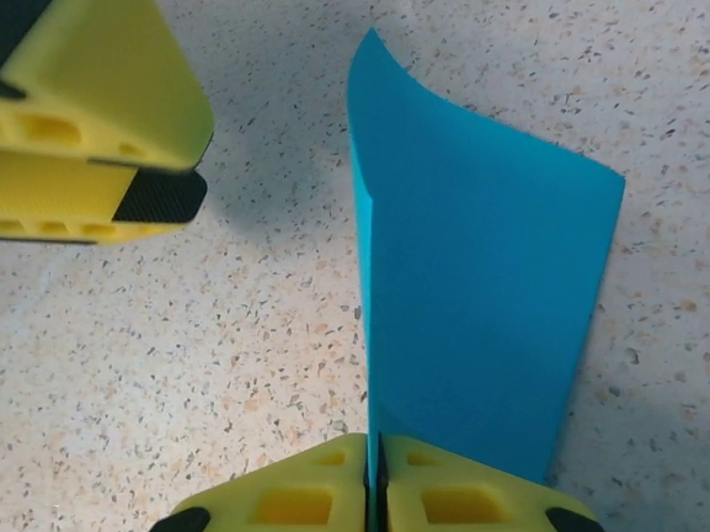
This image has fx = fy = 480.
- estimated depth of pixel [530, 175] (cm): 16
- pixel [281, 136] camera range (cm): 24
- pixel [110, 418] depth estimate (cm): 20
